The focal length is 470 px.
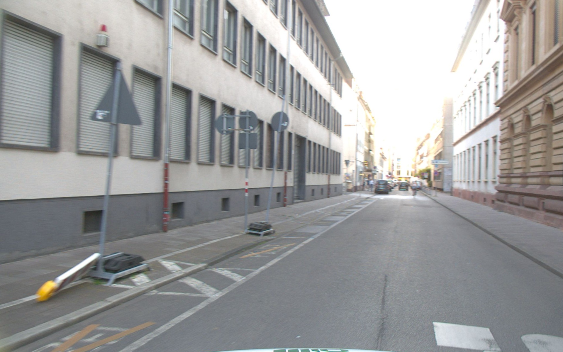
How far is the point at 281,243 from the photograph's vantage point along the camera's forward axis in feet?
37.2

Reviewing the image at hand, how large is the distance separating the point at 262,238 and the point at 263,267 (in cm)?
388

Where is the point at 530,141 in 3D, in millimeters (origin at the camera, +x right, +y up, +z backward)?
(11423, 1410, -22173)

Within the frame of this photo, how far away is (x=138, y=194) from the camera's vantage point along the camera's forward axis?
11.2 m

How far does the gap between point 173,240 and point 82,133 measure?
115 inches

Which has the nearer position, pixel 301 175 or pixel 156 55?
pixel 156 55

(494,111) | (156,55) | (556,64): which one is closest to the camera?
(156,55)

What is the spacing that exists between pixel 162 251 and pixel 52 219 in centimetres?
203

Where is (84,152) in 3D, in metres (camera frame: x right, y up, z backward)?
(-3.96, 0.38, -9.30)

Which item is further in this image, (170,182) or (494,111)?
(494,111)

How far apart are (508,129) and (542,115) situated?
650 centimetres

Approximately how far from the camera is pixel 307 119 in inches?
1186

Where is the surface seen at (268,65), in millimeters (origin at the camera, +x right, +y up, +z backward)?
(-806, 4632, -21374)

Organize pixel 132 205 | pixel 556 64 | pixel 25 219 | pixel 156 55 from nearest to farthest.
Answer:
pixel 25 219 < pixel 132 205 < pixel 156 55 < pixel 556 64

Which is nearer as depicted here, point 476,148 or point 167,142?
point 167,142

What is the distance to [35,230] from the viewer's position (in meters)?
8.04

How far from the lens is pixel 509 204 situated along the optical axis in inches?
936

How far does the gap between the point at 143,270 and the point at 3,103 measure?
3.31 meters

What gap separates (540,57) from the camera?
20.3 m

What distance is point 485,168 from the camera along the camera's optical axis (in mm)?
33512

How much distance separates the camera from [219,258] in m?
9.18

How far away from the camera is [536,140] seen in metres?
20.1

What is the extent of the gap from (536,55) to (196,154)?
51.2 feet
